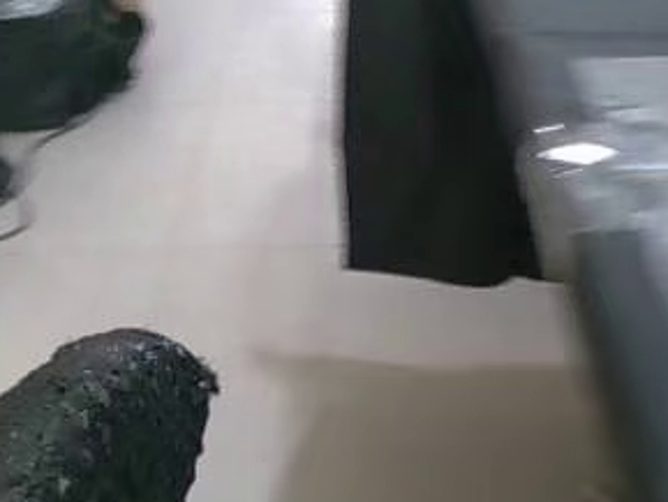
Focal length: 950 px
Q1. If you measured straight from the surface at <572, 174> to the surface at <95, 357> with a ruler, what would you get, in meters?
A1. approx. 0.182 m

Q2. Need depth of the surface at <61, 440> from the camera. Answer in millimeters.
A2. approx. 76 mm

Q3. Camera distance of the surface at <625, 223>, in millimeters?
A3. approx. 219 mm

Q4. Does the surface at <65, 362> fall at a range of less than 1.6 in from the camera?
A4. no

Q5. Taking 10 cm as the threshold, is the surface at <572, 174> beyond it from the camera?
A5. yes

